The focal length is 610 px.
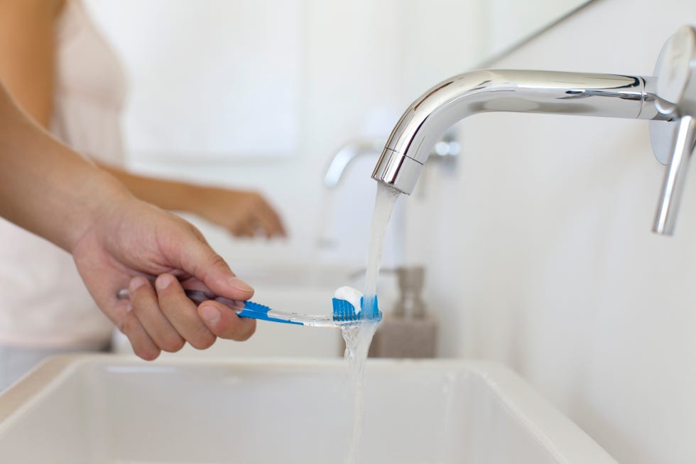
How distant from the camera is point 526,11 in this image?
20.8 inches

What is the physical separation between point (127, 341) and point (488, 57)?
514 millimetres

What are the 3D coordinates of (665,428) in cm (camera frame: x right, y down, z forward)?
(16, 10, 32)

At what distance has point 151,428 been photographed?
1.49ft

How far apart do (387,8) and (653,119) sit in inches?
42.2

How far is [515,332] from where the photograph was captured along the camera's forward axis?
0.54 metres

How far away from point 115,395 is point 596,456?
0.33 m

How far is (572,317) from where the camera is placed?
0.43 m

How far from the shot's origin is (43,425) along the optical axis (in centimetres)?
39

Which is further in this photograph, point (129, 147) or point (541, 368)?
point (129, 147)

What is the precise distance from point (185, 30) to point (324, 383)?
41.7 inches

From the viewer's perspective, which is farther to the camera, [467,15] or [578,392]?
[467,15]

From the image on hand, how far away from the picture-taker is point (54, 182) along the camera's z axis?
46 centimetres

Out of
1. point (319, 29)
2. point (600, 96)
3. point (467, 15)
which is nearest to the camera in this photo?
point (600, 96)

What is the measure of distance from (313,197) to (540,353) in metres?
0.90

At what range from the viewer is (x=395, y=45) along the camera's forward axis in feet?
4.22

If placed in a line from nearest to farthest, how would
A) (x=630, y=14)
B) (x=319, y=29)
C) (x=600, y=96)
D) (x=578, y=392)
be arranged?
1. (x=600, y=96)
2. (x=630, y=14)
3. (x=578, y=392)
4. (x=319, y=29)

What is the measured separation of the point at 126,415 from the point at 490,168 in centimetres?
41

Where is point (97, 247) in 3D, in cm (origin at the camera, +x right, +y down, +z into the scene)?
(-19, 1, 47)

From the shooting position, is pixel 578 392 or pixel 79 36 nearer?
pixel 578 392

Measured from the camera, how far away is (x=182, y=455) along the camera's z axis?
1.48ft

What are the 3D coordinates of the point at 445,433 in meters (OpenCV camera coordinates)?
(0.07, 0.15, 0.45)

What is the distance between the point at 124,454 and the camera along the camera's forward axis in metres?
0.45
